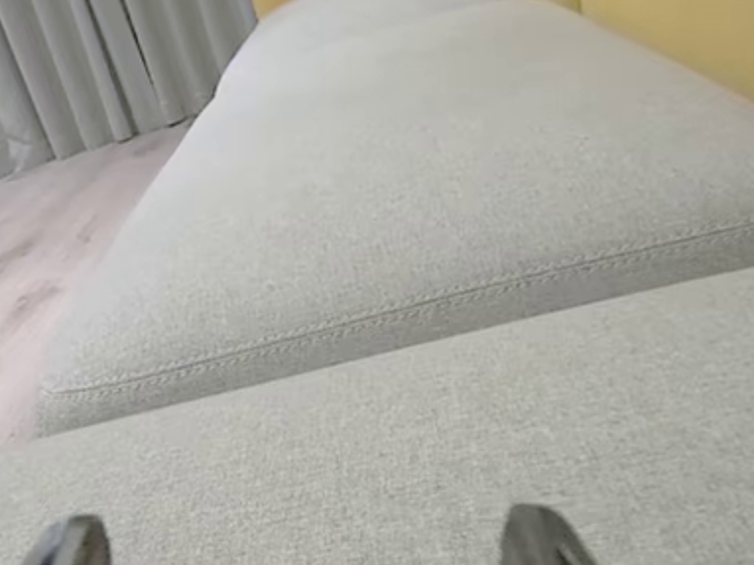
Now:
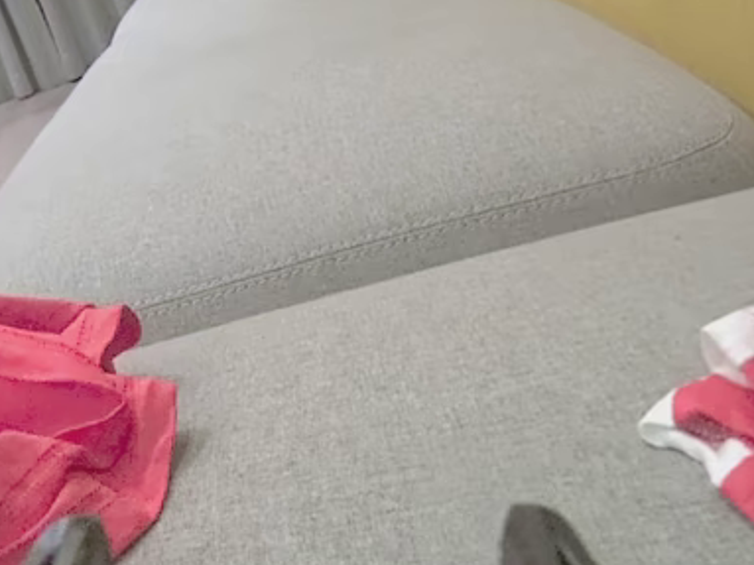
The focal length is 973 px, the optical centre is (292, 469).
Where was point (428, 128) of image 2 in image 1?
[539, 180]
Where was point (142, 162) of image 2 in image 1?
[262, 208]
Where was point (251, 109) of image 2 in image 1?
[365, 159]
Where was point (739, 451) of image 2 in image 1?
out of view
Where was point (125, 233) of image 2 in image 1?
[248, 274]
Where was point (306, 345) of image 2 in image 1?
[440, 381]
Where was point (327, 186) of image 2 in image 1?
[442, 233]
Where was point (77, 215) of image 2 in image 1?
[202, 256]
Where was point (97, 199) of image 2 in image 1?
[220, 242]
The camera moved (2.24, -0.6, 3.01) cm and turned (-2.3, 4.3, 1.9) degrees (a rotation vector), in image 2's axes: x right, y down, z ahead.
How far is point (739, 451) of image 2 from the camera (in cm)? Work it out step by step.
Match in image 1: out of view, so can't triangulate
Depth ≈ 21.5 cm
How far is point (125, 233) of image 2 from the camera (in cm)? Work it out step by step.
Match in image 1: (248, 274)
Lens distortion: small
Without the rotation = (248, 274) rotated by (2.3, -4.3, -1.9) degrees = (167, 234)
Disparity in x = 167 − 125 = 42 px
Pixels from centre = 167 − 292 = -125 px
Depth = (focal length × move right − pixels from centre × move ahead) ÷ disparity = (973 × 2.24 − (-125) × 3.01) ÷ 42 = (2179.52 − (-376.25)) ÷ 42 = 2555.77 ÷ 42 = 60.9 cm
